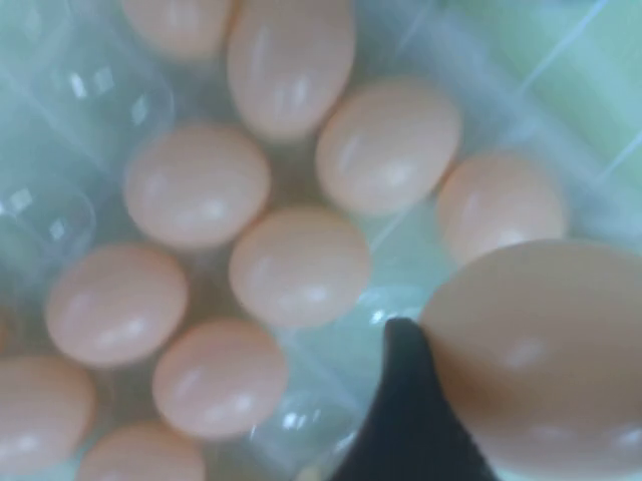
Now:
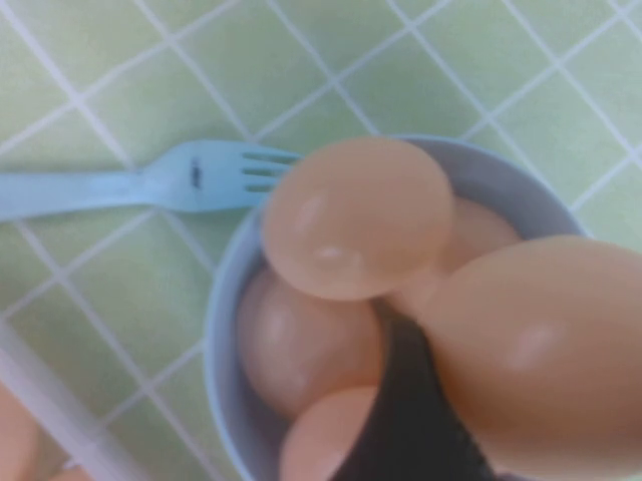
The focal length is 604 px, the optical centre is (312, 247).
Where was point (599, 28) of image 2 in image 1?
out of view
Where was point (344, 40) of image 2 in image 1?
out of view
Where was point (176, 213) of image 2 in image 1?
out of view
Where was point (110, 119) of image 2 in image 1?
out of view
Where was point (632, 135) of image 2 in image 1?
out of view
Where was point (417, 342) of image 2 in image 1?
on the gripper
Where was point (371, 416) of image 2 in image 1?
on the gripper
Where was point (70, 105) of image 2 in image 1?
out of view
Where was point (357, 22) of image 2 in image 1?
out of view
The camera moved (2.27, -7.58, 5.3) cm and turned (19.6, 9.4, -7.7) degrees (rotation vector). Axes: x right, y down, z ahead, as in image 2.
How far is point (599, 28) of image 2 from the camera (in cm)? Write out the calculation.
Same point in image 1: out of view, so can't triangulate
Estimated depth ≈ 26.6 cm
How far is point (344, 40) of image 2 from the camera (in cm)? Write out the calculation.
Same point in image 1: out of view, so can't triangulate
Estimated depth ≈ 24.9 cm
